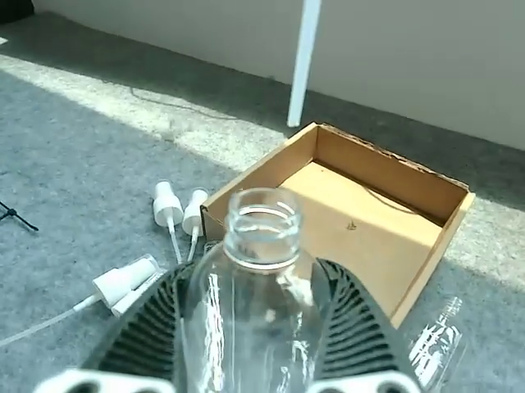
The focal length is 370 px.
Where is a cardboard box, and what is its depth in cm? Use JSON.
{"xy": [383, 216], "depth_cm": 32.4}
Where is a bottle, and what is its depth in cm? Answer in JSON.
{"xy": [438, 350], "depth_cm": 24.3}
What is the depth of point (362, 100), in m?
0.459
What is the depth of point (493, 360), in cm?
23.9
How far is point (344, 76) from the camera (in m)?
0.452
